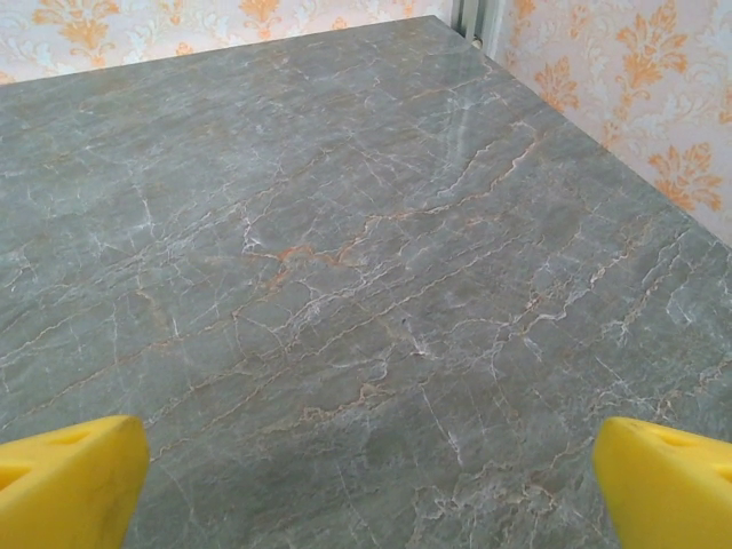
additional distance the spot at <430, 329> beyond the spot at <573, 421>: 2.7 cm.
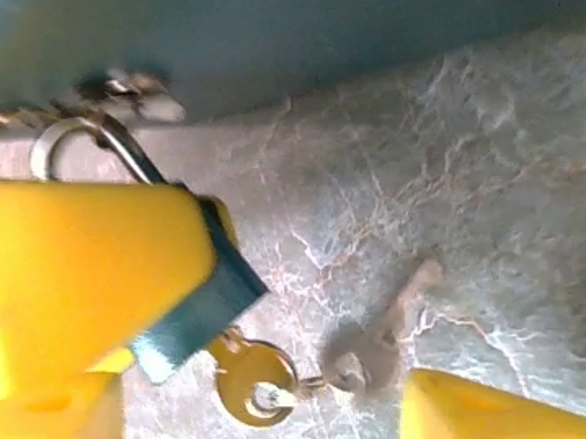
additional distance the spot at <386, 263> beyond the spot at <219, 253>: 2.7 cm.
